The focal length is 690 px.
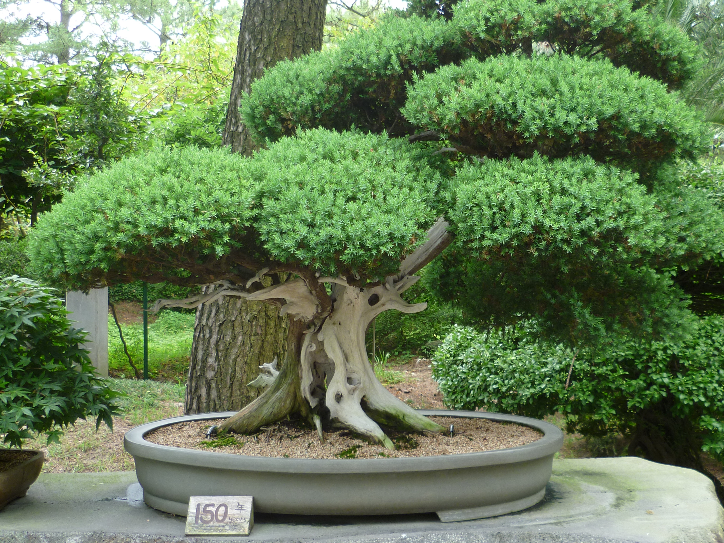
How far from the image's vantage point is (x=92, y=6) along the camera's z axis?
14717mm

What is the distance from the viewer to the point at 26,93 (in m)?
6.06

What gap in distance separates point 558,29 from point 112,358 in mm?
6843

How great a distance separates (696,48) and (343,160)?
1336mm

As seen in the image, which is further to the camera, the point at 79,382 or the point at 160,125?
the point at 160,125

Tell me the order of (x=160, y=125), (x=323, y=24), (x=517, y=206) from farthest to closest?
(x=160, y=125)
(x=323, y=24)
(x=517, y=206)

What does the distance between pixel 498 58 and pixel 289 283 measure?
1.01 metres

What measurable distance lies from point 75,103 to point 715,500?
17.5ft

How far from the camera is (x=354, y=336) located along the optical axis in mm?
2541

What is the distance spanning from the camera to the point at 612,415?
404 cm

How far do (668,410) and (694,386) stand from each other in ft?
1.89

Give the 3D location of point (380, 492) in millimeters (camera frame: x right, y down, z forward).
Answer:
(56, 621, 1992)

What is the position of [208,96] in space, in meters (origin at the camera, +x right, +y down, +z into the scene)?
(-1.89, -2.17, 8.63)

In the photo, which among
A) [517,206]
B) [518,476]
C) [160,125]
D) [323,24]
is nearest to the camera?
[517,206]

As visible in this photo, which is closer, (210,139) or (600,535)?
(600,535)

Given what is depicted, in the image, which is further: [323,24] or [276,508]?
[323,24]

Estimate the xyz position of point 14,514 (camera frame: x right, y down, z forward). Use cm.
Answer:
(-103, 72, 220)

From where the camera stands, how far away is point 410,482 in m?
1.99

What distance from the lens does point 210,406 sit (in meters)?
3.65

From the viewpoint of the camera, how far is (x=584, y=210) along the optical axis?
5.86 feet

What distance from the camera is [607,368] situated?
377cm

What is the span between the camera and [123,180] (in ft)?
6.36

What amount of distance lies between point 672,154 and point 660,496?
1151 millimetres
